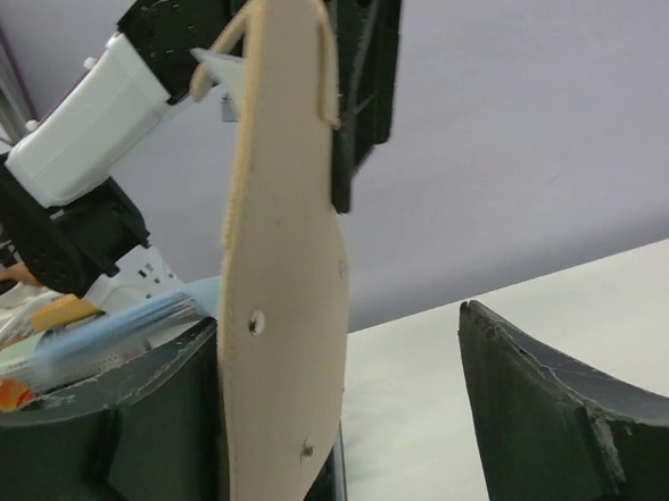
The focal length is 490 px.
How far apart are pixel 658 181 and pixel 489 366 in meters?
0.814

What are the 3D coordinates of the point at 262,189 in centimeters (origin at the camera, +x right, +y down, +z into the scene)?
(-1.6, -1.4, 11.2)

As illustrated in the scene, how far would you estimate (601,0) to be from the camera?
640 mm

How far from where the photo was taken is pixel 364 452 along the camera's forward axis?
0.584 metres

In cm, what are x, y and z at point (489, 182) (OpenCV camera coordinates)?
(24.0, -10.5, 74.8)

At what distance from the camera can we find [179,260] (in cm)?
78.2

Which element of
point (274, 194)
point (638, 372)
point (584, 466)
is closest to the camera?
point (584, 466)

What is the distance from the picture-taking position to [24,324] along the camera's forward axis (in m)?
1.021

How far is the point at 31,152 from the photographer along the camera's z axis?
38.7cm

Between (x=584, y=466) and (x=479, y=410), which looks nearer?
(x=584, y=466)

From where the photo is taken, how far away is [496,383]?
107 millimetres

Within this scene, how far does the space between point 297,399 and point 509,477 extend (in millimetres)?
64

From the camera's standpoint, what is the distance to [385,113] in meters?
0.223

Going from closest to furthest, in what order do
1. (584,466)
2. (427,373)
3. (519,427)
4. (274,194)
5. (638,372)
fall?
(584,466), (519,427), (274,194), (638,372), (427,373)

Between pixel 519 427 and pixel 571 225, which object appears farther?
pixel 571 225

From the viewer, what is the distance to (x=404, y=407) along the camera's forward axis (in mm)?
626

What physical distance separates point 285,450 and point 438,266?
699 mm

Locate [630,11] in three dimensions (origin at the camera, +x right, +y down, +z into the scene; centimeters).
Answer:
(40.3, -32.5, 64.6)

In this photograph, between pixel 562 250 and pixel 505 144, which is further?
pixel 562 250

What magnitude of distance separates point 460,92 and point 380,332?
0.382 meters

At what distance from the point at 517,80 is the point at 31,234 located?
2.026 ft

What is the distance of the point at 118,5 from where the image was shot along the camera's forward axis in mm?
630

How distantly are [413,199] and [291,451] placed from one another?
64.4 cm
